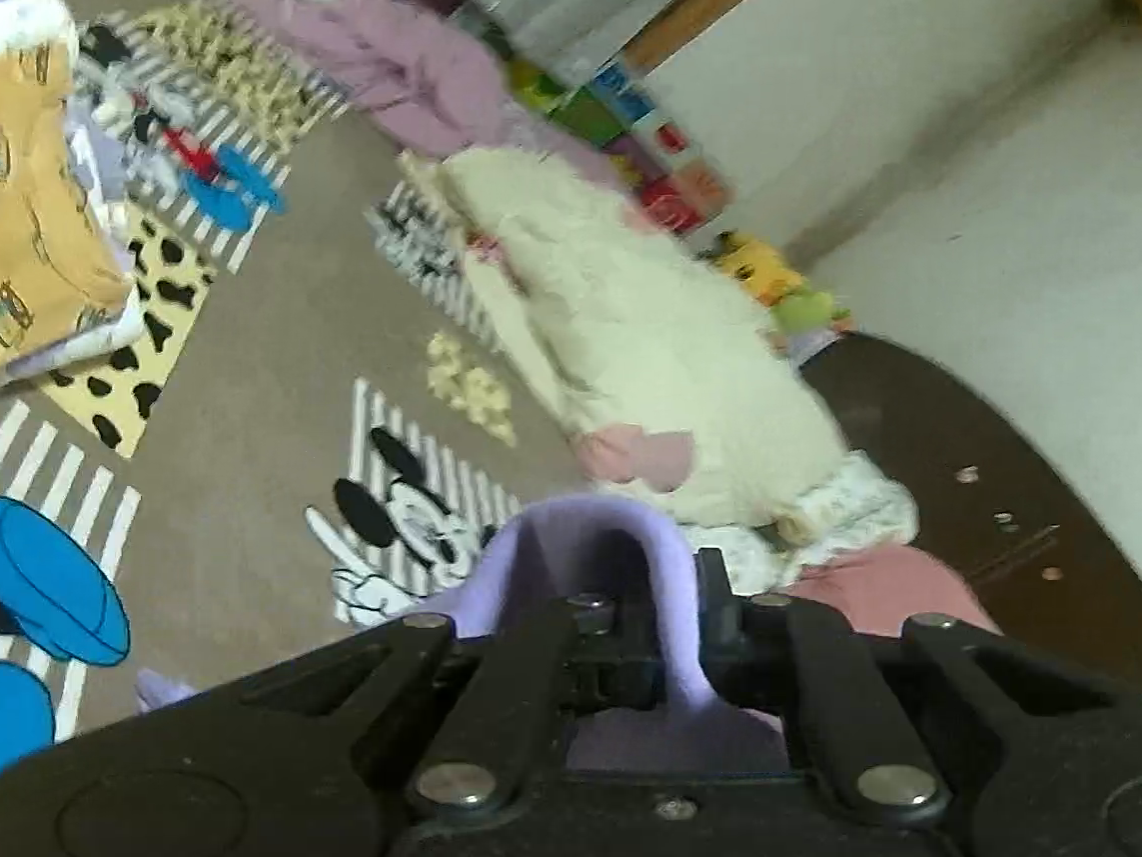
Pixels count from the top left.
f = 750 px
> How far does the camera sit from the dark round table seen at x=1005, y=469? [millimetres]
1334 millimetres
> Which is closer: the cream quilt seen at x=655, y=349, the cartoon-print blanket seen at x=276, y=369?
the cartoon-print blanket
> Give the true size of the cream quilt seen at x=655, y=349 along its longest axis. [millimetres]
898 millimetres
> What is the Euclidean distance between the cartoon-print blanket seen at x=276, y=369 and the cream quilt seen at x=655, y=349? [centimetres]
60.0 centimetres
